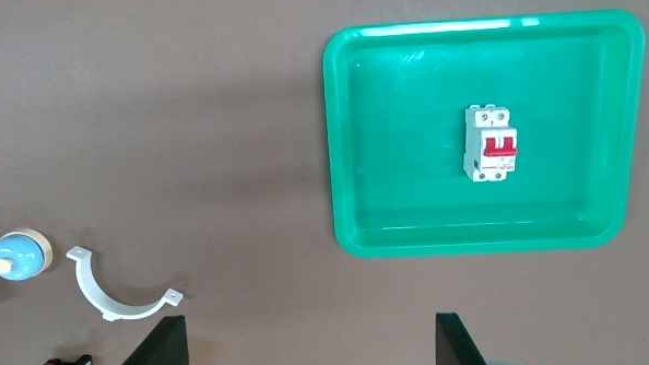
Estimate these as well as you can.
[request] Am I to the right of the breaker at 491,138, meaning I should slide left?
1: No
2: Yes
[reply] 1
[request] How far into the scene is the green tray at 403,83, counting from the camera?
1: 91.1 cm
2: 47.4 cm
[reply] 2
[request] how much further does the gripper need to advance to be level with the breaker at 491,138
1: 26.4 cm
2: 6.8 cm
3: 3.4 cm
4: 13.4 cm
[reply] 1
[request] Should the end effector go left or right so it's aligned with the green tray at 403,83?
1: right
2: left
[reply] 1
